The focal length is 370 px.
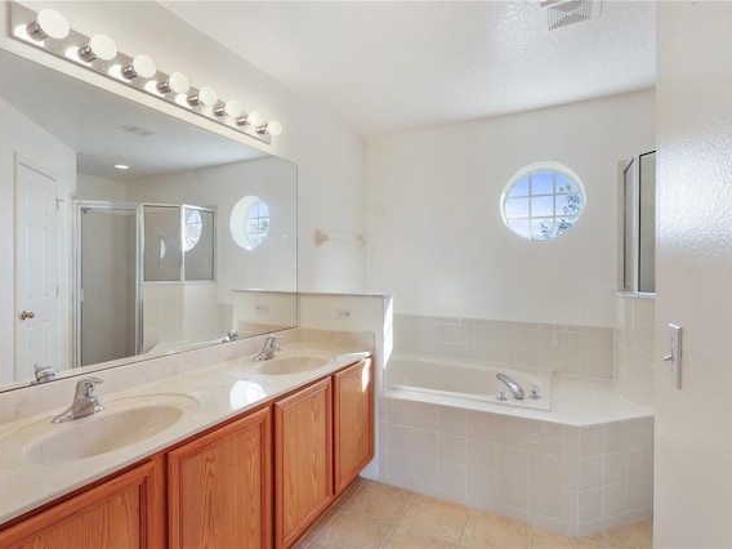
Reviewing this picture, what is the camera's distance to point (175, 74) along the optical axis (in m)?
1.67

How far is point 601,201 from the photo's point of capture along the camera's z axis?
8.92ft

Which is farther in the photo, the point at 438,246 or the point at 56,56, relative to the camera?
the point at 438,246

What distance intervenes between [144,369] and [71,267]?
49 centimetres

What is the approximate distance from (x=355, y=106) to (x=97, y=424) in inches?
101

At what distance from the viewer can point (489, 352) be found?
3027 millimetres

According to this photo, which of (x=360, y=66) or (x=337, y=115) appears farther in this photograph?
(x=337, y=115)

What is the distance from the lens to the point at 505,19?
1.82 metres

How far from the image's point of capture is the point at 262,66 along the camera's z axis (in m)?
2.21

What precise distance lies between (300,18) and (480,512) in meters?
2.74

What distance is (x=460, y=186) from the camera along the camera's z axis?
315 centimetres

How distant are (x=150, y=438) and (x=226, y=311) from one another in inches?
40.3

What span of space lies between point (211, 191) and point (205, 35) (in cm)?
79

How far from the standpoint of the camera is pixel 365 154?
3.52 meters

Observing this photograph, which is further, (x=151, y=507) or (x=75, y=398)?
(x=75, y=398)

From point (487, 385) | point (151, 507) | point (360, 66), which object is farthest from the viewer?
point (487, 385)

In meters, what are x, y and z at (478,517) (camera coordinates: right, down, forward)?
(0.61, 1.31, 1.97)

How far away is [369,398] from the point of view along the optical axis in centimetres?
222

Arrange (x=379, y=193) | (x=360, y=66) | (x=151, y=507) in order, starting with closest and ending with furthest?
1. (x=151, y=507)
2. (x=360, y=66)
3. (x=379, y=193)

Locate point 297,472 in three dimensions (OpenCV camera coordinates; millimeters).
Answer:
(-297, 851, 1572)

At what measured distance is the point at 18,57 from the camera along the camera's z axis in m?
1.20

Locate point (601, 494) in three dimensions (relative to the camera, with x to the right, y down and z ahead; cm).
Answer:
(121, 113, 189)

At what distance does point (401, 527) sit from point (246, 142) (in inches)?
89.2
